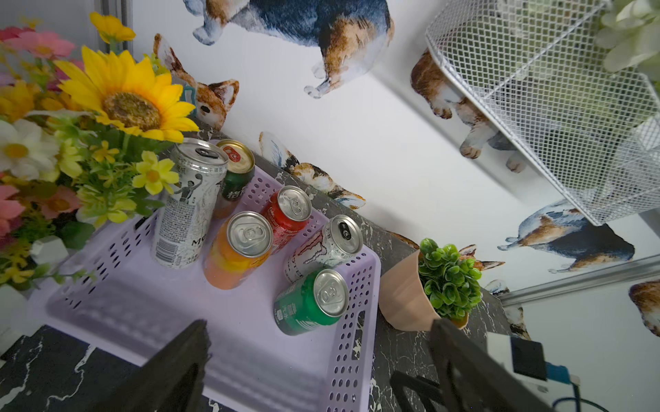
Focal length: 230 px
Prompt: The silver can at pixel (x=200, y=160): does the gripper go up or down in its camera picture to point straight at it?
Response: Up.

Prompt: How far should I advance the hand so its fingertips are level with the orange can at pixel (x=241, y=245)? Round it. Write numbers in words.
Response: Fifteen centimetres.

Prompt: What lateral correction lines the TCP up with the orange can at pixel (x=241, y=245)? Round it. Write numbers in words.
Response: Left by nine centimetres.

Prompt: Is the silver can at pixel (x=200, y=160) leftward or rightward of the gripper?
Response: Left.

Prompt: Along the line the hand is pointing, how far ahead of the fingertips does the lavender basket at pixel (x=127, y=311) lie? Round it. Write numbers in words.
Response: Twelve centimetres.

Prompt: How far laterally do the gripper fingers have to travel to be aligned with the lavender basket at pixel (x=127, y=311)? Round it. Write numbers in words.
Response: Left by twenty-three centimetres.

